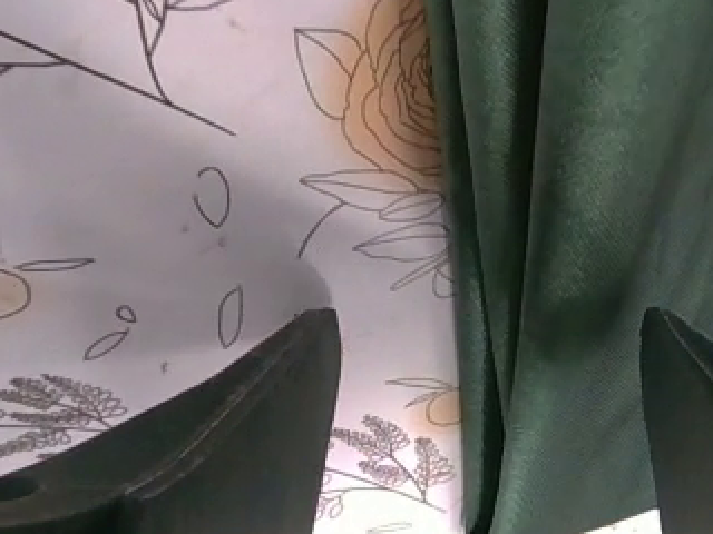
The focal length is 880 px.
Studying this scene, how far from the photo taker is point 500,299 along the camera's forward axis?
149 mm

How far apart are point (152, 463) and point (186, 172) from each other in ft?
0.18

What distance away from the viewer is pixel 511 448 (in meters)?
0.17

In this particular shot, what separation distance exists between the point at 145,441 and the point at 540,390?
0.283 feet

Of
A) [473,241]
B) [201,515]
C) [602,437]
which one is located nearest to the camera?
[201,515]

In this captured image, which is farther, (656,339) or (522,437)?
(522,437)

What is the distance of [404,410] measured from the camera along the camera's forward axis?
7.08 inches

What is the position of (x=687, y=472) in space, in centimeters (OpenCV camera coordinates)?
(4.2, 2.7, 10.9)

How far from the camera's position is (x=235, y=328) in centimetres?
15.3

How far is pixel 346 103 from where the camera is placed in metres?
0.13

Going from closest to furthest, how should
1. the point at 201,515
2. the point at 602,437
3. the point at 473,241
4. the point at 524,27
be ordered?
the point at 201,515
the point at 524,27
the point at 473,241
the point at 602,437

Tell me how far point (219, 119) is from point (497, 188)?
0.04 meters

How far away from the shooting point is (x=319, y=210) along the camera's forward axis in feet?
0.47

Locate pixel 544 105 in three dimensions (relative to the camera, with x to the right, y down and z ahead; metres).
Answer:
(0.027, -0.023, 0.124)

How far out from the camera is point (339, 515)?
7.71 inches

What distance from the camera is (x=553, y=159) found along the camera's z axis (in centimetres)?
12.9

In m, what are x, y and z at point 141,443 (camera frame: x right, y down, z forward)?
(-0.021, 0.018, 0.094)

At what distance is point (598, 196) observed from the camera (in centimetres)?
13.5

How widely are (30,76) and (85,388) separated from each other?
0.186 ft

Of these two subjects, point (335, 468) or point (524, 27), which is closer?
point (524, 27)

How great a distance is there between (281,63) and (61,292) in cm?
4.8

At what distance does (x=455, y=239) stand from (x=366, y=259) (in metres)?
0.02

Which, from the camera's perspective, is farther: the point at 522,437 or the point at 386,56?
the point at 522,437
